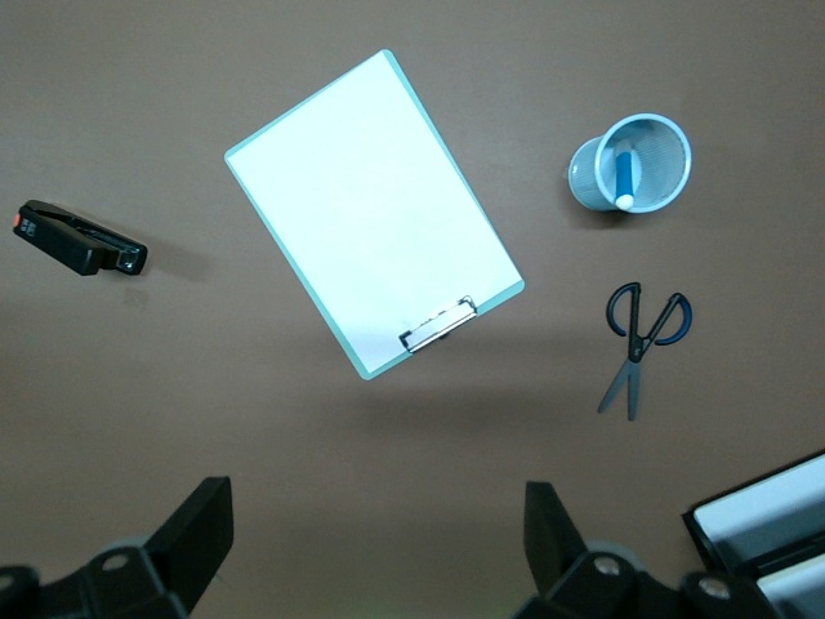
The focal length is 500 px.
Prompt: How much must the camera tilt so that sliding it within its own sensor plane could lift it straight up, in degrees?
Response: 82

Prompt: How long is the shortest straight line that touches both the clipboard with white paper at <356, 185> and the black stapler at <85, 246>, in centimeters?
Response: 13.1

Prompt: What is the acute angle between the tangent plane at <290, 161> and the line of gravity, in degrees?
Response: 90

